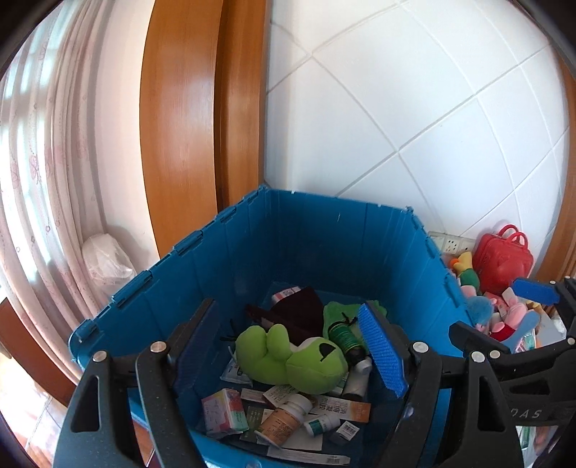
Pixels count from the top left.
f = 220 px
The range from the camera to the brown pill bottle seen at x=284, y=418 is 27.9 cm.
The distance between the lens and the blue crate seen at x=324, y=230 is 59.2 cm.
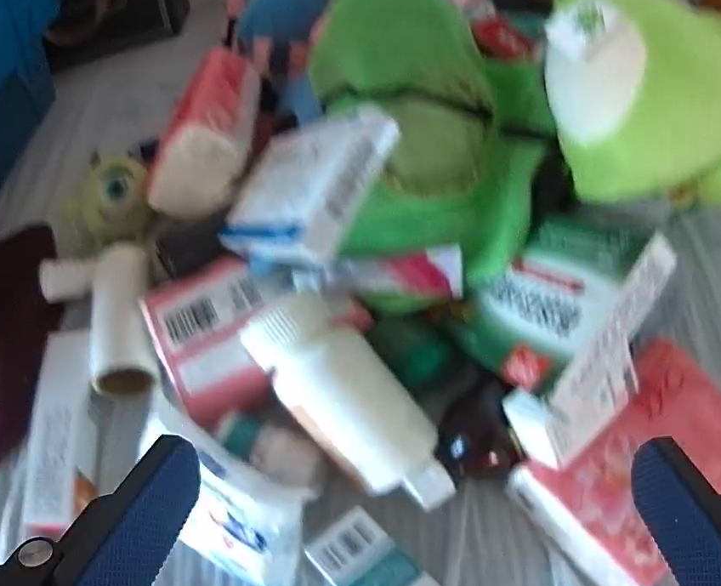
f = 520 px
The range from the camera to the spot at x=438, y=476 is 24.3 cm.
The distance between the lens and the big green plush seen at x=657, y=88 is 20.3 cm.
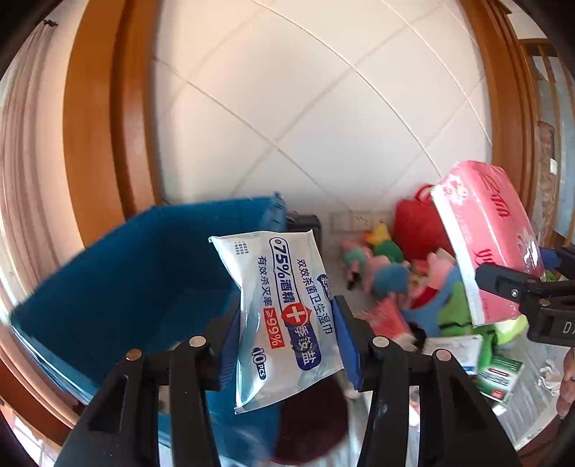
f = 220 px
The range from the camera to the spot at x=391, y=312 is 43.1 cm.
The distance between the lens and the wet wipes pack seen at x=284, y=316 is 9.6 cm.
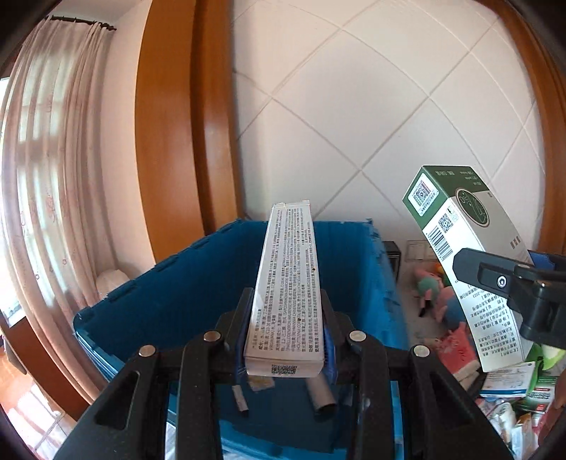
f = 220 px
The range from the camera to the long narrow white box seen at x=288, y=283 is 11.1 cm.
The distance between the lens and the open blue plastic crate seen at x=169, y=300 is 37.7 cm.
